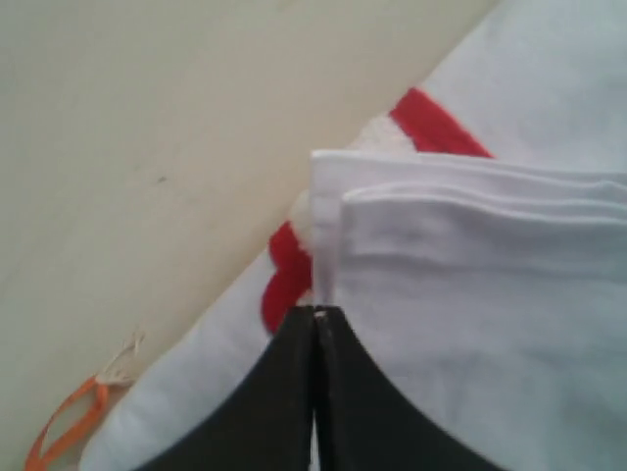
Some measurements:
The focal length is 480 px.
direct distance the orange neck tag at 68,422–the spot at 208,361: 3.8 inches
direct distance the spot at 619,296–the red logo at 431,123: 3.0 inches
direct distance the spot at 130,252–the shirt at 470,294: 5.4 inches
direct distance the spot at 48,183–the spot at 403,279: 6.5 inches
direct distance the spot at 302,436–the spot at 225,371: 4.2 inches
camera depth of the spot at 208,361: 6.6 inches
